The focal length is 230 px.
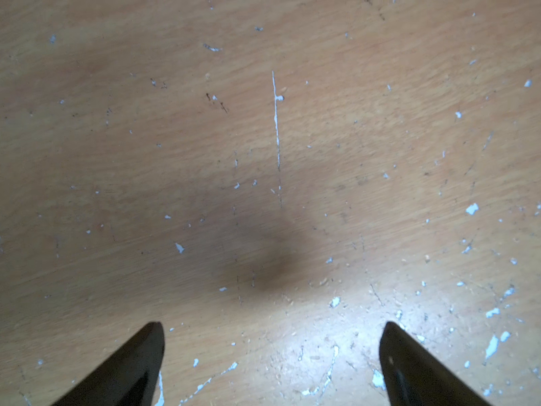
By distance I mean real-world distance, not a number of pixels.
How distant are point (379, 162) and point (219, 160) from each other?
105 mm

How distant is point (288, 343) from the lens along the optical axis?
14.7cm

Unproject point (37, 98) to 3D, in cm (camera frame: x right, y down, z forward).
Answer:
(-16.0, -6.7, 14.9)

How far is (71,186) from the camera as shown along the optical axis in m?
0.15

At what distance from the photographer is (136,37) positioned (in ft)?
0.49

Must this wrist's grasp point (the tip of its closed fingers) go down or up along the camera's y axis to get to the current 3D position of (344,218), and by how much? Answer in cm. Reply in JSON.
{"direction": "up", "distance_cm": 4.1}

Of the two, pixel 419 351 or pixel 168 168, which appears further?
pixel 168 168

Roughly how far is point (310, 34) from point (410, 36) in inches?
2.59

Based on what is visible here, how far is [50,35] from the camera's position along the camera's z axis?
150 mm

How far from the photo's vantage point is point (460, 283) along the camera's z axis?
0.494 ft

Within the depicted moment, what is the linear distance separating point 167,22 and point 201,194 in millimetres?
112

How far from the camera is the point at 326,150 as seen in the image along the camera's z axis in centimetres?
15.1

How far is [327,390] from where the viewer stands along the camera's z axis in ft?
0.48

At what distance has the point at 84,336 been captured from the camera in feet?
0.47

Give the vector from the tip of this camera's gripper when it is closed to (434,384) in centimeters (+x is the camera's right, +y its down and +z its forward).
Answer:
(5.0, -0.3, -2.9)

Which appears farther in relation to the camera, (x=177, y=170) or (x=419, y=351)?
(x=177, y=170)

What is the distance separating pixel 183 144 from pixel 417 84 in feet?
0.52

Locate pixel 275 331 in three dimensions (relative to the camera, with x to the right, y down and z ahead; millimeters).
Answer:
(3, 78, 147)

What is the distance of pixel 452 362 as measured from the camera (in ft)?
0.49

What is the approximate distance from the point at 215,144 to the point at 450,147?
15.3 centimetres

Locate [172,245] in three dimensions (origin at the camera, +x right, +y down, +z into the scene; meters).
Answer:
(-0.065, 0.026, 0.147)

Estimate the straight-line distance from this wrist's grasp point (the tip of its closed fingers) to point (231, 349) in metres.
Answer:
0.07

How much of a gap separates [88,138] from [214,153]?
0.09m

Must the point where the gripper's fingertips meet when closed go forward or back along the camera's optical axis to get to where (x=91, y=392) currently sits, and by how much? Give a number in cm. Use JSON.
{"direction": "back", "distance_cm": 3.4}
